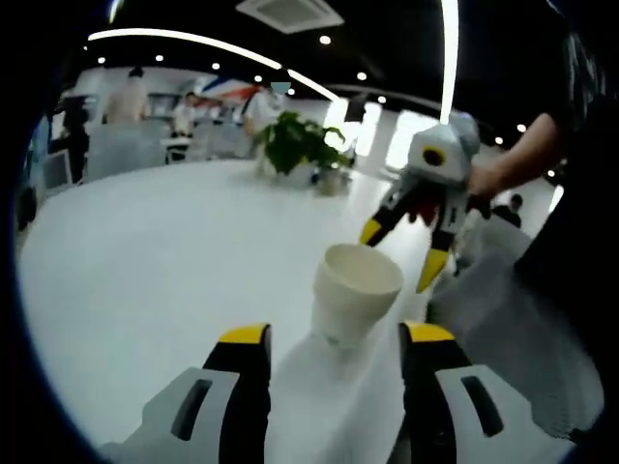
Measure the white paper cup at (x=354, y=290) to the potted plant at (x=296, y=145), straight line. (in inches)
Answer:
Approximately 26.6 inches.
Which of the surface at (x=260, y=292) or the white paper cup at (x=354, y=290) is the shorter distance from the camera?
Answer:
I'd say the white paper cup at (x=354, y=290).
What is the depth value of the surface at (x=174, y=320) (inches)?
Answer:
I'd say 6.6 inches.
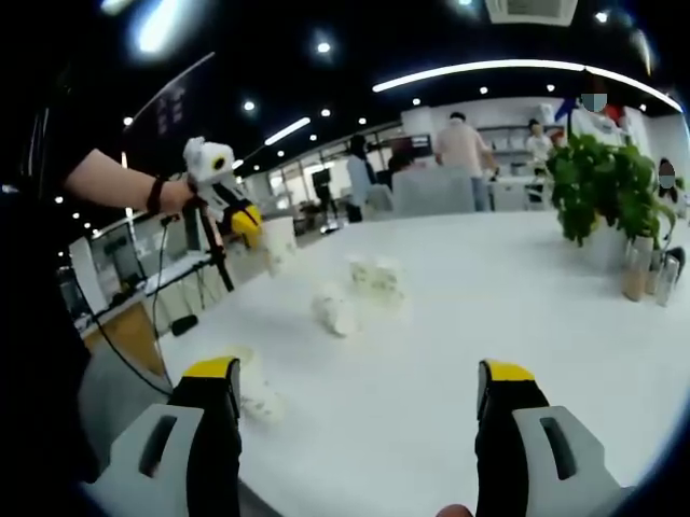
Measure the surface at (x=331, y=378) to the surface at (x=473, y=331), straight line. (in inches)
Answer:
Approximately 8.6 inches.
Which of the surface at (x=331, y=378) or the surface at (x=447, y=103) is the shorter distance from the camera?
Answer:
I'd say the surface at (x=331, y=378).
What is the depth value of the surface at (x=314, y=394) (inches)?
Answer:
I'd say 10.3 inches.
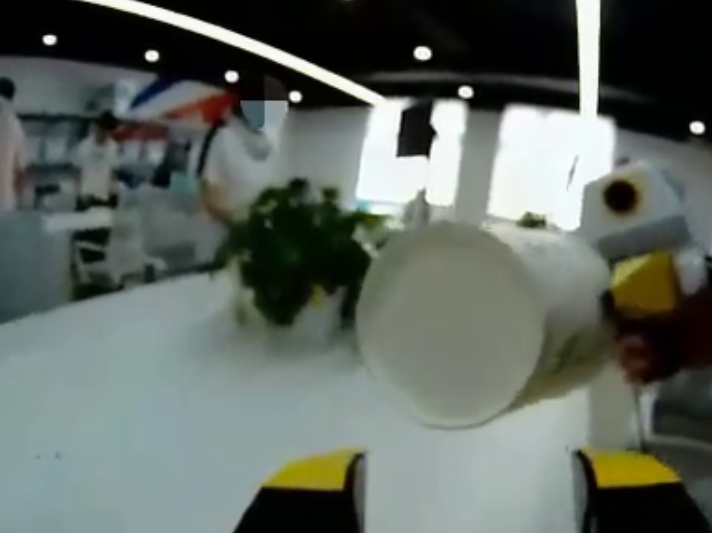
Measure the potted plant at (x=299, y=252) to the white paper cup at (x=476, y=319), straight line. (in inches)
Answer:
Approximately 24.2 inches.
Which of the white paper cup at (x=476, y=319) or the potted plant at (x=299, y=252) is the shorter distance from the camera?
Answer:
I'd say the white paper cup.
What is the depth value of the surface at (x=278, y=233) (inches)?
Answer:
I'd say 27.5 inches.
